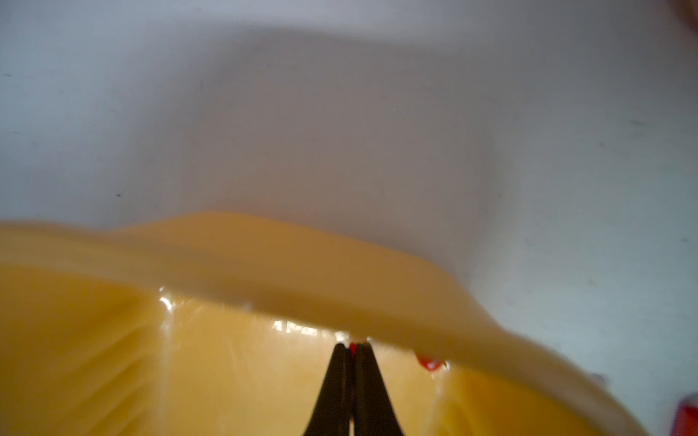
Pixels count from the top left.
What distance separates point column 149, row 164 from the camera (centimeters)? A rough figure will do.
10 centimeters
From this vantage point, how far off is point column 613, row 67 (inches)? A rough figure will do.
3 inches
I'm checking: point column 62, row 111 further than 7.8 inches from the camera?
No
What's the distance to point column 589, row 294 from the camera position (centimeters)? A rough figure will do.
10 centimeters
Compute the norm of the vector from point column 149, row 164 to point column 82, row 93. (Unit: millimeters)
33 millimeters
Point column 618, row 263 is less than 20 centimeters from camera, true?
Yes
